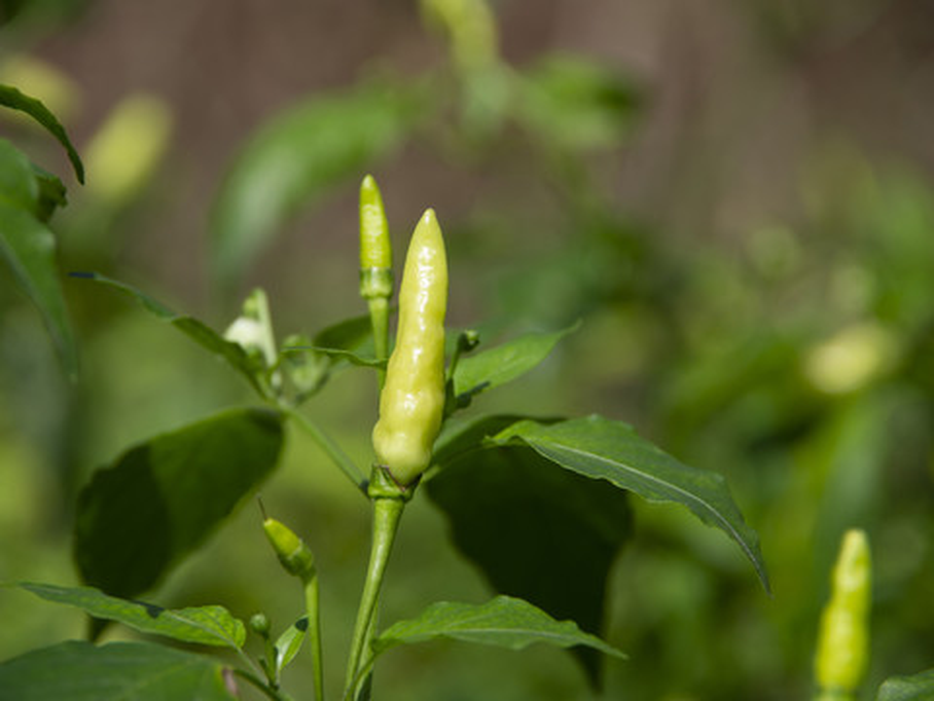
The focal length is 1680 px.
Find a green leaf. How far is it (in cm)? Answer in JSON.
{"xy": [639, 472], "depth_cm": 23.9}
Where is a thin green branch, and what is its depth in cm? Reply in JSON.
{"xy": [329, 448], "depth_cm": 27.1}
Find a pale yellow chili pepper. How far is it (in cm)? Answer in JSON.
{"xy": [415, 361], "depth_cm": 24.4}
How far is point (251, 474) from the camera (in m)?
0.288
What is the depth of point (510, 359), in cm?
27.1
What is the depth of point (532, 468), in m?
0.281
